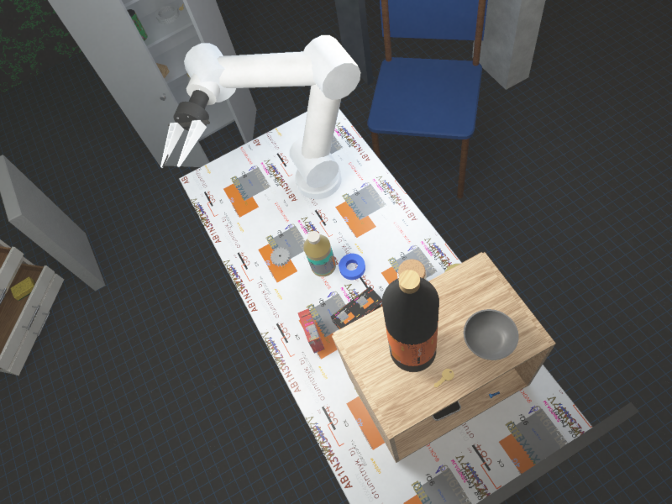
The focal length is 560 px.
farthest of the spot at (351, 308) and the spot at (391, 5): the spot at (391, 5)
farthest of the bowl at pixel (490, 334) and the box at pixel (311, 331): the box
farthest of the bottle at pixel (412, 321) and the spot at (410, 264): the spot at (410, 264)
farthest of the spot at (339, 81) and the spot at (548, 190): the spot at (548, 190)
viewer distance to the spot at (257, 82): 1.36 meters
